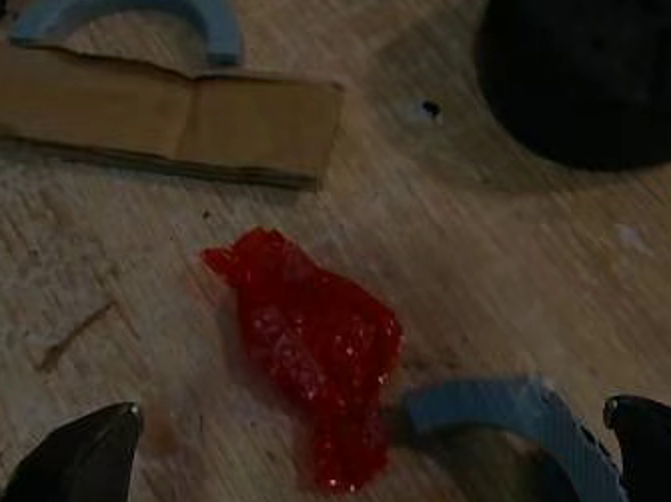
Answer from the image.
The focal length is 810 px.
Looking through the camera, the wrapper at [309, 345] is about 18.7 centimeters away.
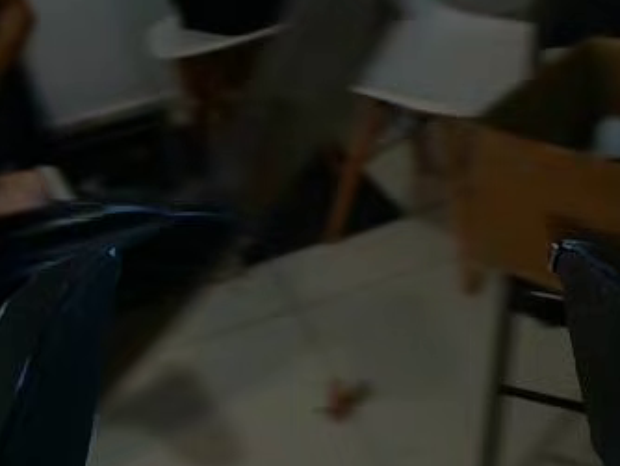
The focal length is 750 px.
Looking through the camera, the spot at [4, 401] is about 7.4 centimeters away.
